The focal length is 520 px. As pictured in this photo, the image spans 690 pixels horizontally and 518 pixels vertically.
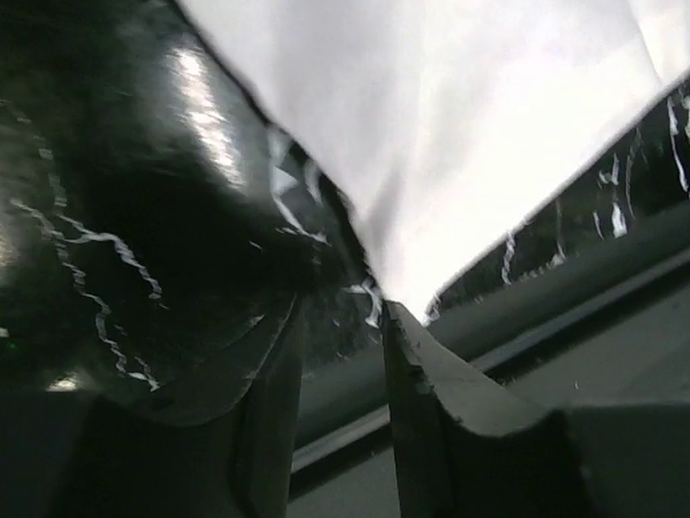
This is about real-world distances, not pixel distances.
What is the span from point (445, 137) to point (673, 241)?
146 mm

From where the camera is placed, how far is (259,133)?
143mm

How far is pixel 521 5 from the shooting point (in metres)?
0.160

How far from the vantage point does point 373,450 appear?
19.7cm

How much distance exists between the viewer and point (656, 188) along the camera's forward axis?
222 millimetres

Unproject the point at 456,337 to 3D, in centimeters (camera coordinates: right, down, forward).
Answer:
(4.2, 3.0, 19.7)

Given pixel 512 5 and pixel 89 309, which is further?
pixel 512 5

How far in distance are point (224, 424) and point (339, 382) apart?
12.2cm

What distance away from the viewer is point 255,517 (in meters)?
0.073

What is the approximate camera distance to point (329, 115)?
14.6cm

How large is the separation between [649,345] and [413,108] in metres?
0.180

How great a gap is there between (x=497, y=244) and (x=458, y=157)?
0.040 metres

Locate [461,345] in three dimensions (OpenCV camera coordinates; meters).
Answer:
(0.045, 0.033, 0.199)

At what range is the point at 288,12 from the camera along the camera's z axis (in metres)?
0.132

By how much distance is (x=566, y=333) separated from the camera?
22.5 centimetres

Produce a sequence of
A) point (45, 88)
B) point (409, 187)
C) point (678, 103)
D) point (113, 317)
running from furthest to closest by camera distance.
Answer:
1. point (678, 103)
2. point (409, 187)
3. point (113, 317)
4. point (45, 88)

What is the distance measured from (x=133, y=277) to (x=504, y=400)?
103mm

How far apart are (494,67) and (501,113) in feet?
0.050

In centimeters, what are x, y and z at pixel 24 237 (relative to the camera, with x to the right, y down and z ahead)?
(-7.8, -0.5, 12.7)

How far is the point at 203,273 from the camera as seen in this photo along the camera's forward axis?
0.487 ft

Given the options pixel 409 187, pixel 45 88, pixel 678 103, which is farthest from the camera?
pixel 678 103

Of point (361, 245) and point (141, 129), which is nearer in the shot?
point (141, 129)

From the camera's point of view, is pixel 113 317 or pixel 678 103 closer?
pixel 113 317
